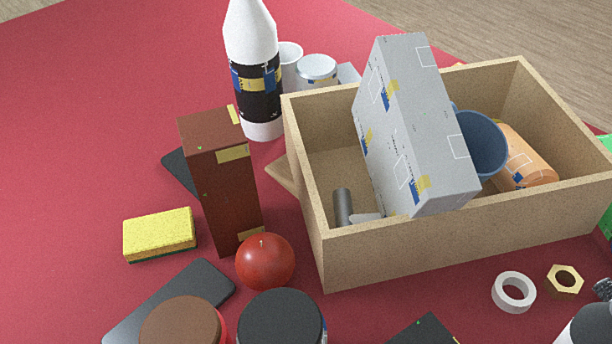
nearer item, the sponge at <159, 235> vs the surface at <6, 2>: The sponge at <159, 235>
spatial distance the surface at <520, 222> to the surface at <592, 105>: 1.446 metres
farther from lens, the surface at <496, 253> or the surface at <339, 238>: The surface at <496, 253>
